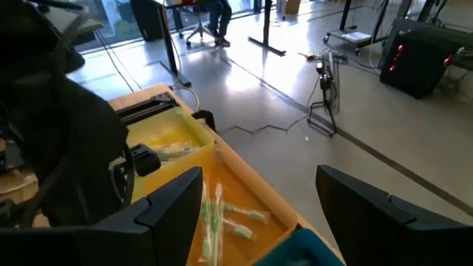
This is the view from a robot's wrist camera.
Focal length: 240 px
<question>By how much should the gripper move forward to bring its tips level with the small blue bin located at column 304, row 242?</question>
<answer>Looking down the gripper's axis, the fingertips are behind the small blue bin located at column 304, row 242 by 20.8 cm.</answer>
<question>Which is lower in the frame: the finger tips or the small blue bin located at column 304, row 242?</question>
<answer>In the frame, the small blue bin located at column 304, row 242 appears lower than the finger tips.</answer>
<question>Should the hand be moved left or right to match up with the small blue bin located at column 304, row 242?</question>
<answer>From the hand's current position, the small blue bin located at column 304, row 242 is to the right.</answer>
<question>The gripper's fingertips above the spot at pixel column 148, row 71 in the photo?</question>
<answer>No.</answer>
